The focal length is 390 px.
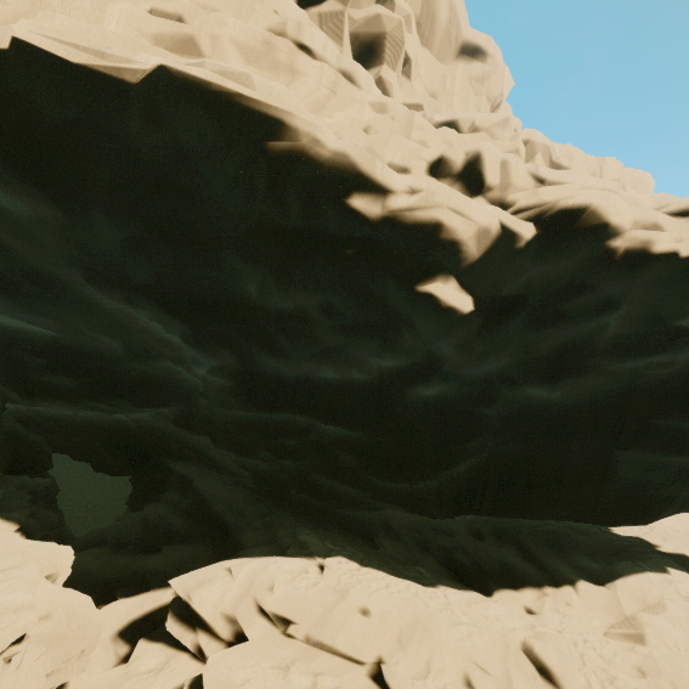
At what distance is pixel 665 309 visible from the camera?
786cm

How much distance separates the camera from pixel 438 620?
7435mm

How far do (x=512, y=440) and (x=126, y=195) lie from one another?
10.9 meters

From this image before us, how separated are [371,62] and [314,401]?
16959 mm

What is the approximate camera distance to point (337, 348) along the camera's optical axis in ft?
26.8

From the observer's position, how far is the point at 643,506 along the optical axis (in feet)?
42.0

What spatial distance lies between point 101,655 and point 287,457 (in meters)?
5.30

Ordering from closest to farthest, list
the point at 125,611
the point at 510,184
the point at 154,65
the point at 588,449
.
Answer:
the point at 154,65 < the point at 510,184 < the point at 125,611 < the point at 588,449

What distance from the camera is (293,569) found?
8414mm

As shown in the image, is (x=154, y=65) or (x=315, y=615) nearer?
(x=154, y=65)

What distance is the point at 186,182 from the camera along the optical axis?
6.02 meters

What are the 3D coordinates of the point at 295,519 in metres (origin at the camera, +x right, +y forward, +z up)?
(-1.52, 12.25, -5.42)

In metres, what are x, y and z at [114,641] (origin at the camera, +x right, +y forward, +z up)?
(-4.55, 7.87, -5.85)

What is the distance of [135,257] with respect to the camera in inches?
274

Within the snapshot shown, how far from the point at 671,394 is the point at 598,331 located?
3.14m

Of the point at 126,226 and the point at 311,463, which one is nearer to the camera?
the point at 126,226

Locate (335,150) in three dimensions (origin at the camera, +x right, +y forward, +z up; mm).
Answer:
(-127, 5625, 2861)

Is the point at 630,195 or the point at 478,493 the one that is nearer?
the point at 630,195

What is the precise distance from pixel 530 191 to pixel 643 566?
35.6 feet

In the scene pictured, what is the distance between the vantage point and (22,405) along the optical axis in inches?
495

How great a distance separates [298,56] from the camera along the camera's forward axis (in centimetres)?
907

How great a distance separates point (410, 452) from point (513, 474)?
13.5 feet

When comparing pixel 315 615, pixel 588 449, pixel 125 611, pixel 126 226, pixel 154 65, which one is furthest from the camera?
pixel 588 449
